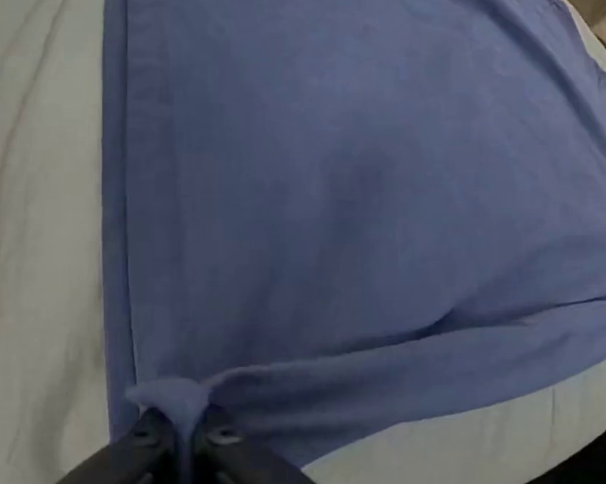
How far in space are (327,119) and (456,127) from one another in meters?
0.09

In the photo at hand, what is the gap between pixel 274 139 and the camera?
0.17 m

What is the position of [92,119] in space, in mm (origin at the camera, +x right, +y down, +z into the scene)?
(-83, -51, 145)

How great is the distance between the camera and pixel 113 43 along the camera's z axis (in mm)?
163

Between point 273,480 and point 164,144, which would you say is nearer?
point 273,480

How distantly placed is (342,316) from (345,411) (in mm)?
36

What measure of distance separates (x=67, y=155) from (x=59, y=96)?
0.03 m

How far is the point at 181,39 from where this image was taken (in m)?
0.18

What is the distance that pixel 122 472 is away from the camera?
6.8cm

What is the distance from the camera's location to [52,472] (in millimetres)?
99

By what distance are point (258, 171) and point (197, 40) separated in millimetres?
78

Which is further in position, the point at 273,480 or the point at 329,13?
the point at 329,13

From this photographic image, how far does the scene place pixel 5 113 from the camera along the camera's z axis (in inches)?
5.04

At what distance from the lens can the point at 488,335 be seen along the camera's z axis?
17.6cm

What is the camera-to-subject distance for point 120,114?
0.499 ft

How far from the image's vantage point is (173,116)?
161 mm

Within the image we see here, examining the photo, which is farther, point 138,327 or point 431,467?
point 431,467

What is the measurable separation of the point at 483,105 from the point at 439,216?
0.363ft

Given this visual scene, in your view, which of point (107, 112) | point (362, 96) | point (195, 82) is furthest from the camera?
point (362, 96)

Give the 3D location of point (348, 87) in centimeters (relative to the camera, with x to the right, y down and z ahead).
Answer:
(2.7, -7.9, 20.4)

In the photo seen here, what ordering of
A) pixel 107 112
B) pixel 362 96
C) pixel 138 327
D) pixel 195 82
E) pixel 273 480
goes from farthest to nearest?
pixel 362 96, pixel 195 82, pixel 107 112, pixel 138 327, pixel 273 480

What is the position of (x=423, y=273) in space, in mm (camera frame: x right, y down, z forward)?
(54, 14, 180)

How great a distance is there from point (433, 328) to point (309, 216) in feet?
0.24
